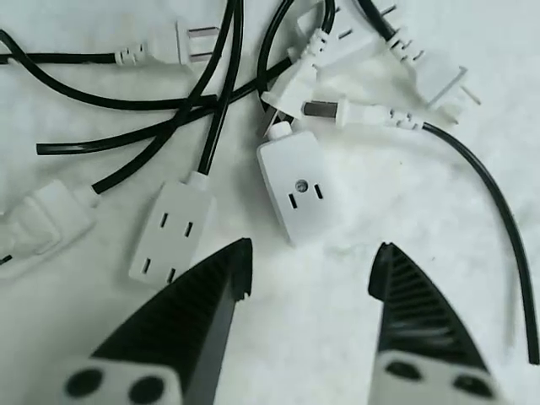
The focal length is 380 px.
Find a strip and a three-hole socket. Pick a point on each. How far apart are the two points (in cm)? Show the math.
Strip: at (170, 231), depth ≈ 17.0 cm
Three-hole socket: at (299, 186), depth ≈ 16.9 cm
Offset across the image ≈ 6.1 cm
Depth offset = 17.0 - 16.9 = 0.1 cm
Distance = √(offset across the image² + depth offset²) = √(6.1² + 0.1²) = 6.1 cm
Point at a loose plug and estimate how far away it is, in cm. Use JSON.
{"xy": [181, 46], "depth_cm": 19.4}
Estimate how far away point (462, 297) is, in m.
0.179
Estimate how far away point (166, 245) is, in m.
0.170
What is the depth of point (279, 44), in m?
0.192
